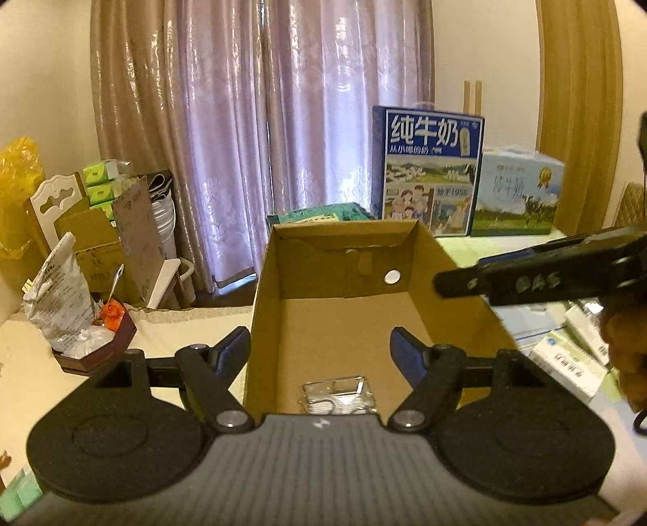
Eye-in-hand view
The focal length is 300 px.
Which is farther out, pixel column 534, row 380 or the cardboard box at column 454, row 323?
cardboard box at column 454, row 323
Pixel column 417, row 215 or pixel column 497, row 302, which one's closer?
pixel column 497, row 302
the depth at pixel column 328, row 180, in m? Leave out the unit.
1.536
